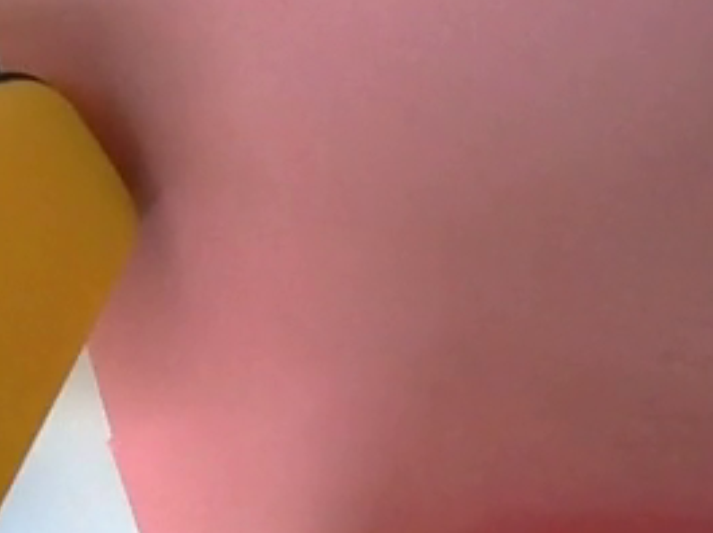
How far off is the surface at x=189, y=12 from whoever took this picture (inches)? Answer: Roughly 3.1 inches from the viewpoint.
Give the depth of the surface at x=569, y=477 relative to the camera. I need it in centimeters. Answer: It's about 7.1 centimeters away.
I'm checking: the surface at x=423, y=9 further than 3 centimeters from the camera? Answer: yes
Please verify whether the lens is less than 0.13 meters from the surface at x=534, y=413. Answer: yes
